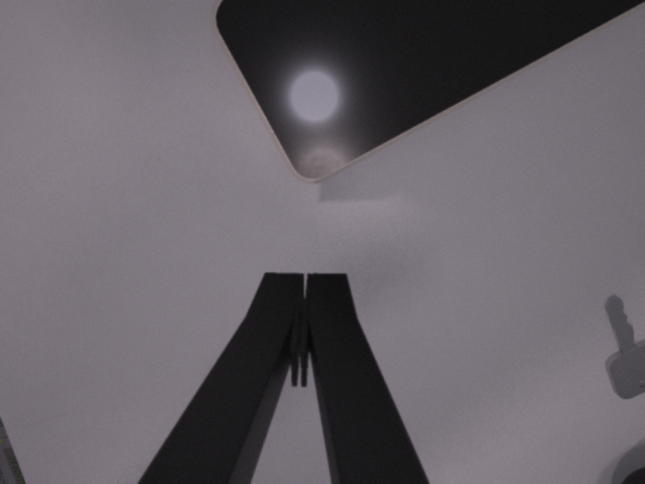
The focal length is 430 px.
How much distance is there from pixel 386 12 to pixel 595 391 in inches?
7.35

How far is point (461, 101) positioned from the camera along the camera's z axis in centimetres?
14.9

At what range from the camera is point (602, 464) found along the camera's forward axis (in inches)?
8.31

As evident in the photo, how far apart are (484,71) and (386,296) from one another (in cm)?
9.1

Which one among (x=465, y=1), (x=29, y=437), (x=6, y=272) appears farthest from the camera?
(x=29, y=437)

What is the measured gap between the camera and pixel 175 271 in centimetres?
16.9

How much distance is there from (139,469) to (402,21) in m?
0.212

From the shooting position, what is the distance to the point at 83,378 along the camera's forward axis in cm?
18.0

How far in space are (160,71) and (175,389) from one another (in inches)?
5.00

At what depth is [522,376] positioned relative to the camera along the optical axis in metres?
0.193

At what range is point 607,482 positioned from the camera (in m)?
0.215

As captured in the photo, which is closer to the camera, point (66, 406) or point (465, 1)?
point (465, 1)

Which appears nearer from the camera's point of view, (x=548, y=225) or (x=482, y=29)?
(x=482, y=29)

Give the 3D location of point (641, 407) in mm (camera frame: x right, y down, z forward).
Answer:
(150, 78, 203)

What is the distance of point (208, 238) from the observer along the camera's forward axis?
0.166 m

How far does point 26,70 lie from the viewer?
0.145 m

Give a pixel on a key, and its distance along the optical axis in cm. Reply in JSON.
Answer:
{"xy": [629, 355], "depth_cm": 19.0}

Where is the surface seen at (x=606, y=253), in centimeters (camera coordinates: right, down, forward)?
(11.7, 0.5, 17.9)
